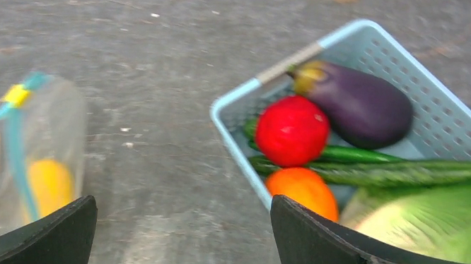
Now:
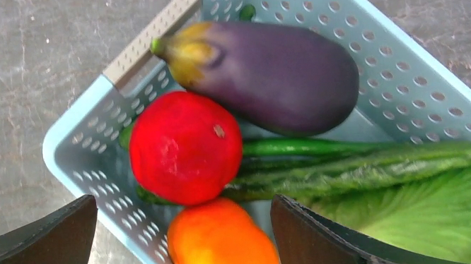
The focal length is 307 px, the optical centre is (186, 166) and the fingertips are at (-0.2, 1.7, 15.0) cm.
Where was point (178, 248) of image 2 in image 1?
[275, 185]
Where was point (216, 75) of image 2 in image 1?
[322, 89]
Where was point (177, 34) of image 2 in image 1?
[304, 64]
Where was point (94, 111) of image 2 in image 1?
[245, 96]
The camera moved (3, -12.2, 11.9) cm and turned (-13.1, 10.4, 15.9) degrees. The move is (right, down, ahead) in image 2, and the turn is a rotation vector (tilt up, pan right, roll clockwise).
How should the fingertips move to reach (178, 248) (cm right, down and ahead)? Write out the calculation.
Match in image 1: (275, 185)
Lens distortion: small
Without the rotation = (275, 185) rotated by (13.1, -10.4, -15.9) degrees = (211, 98)
Parallax in y = 98 - 248 = -150 px
Pixels from centre = 98 - 166 = -68 px
Depth = (focal length * move down - pixels from centre * move ahead) / parallax = (307 * (-12.2) - (-68) * 11.9) / (-150) = (-3745.4 - (-809.2)) / (-150) = -2936.2 / (-150) = 19.6 cm
Right of the camera = (x - centre x) * depth / focal length = (178 - 186) * 19.6 / 307 = -0.5 cm
Down from the camera = (y - centre y) * depth / focal length = (248 - 166) * 19.6 / 307 = 5.2 cm
Offset = (right, down, depth) - fingertips = (-0.5, 5.2, 19.6) - (-0.2, 1.7, 15.0) = (-0.3, 3.5, 4.6) cm
Would closing now pinch that exact spot? no
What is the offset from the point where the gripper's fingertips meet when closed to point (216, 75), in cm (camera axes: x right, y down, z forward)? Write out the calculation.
Match in image 1: (322, 89)
Lens distortion: small
Without the rotation = (322, 89) rotated by (13.1, -10.4, -15.9) degrees = (233, -13)
Parallax in y = -13 - 75 = -88 px
Pixels from centre = -13 - 166 = -179 px
Depth = (focal length * move down - pixels from centre * move ahead) / parallax = (307 * (-12.2) - (-179) * 11.9) / (-88) = (-3745.4 - (-2130.1)) / (-88) = -1615.3 / (-88) = 18.4 cm
Right of the camera = (x - centre x) * depth / focal length = (216 - 186) * 18.4 / 307 = 1.8 cm
Down from the camera = (y - centre y) * depth / focal length = (75 - 166) * 18.4 / 307 = -5.5 cm
Offset = (right, down, depth) - fingertips = (1.8, -5.5, 18.4) - (-0.2, 1.7, 15.0) = (2.0, -7.2, 3.4) cm
Would closing now pinch that exact spot? no
